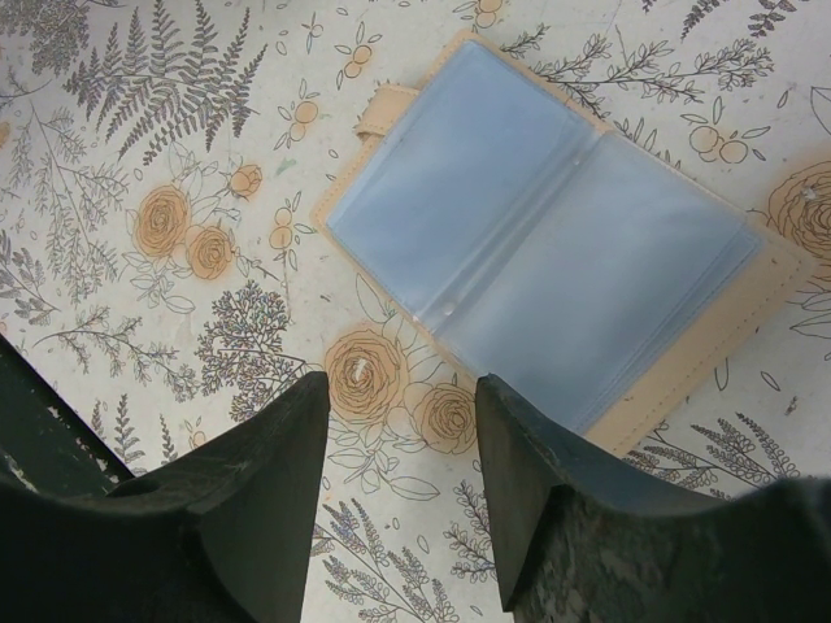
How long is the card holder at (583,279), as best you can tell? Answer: Roughly 164 mm
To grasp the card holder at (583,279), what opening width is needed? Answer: Roughly 102 mm
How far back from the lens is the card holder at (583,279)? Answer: Roughly 195 mm
